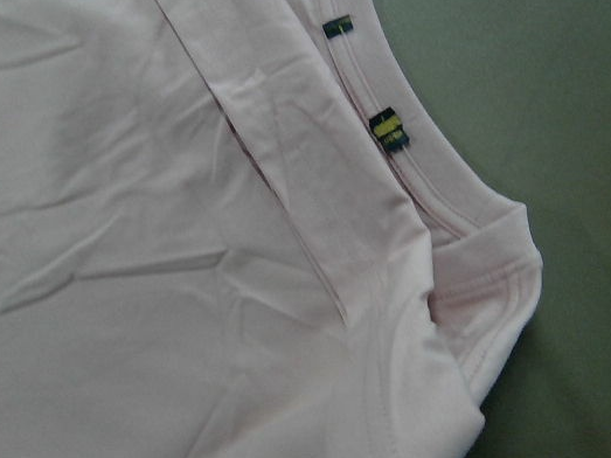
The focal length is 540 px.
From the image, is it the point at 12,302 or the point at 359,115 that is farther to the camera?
the point at 12,302

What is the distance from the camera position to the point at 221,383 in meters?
0.23

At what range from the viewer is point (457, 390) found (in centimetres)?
19.0

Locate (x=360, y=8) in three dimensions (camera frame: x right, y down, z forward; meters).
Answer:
(0.024, -0.096, 0.233)

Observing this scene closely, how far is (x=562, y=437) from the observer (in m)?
0.21

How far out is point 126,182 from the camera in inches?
9.65

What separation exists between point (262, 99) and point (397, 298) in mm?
103

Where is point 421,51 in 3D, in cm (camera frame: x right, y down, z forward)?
(4.9, -7.5, 22.8)

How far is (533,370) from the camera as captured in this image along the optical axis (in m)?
0.21

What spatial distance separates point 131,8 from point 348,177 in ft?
0.42

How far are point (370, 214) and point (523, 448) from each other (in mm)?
111

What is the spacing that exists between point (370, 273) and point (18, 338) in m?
0.16

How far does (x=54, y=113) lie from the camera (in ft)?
0.83

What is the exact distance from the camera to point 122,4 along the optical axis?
252 millimetres

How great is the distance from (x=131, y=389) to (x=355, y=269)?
0.366ft

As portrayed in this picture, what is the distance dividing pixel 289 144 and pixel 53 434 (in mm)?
166

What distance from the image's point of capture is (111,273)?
24.4 centimetres

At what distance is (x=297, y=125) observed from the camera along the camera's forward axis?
0.23m

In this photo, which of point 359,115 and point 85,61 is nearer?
point 359,115

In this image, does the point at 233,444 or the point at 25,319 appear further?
the point at 25,319

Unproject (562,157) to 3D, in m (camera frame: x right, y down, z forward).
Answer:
(0.104, -0.029, 0.216)
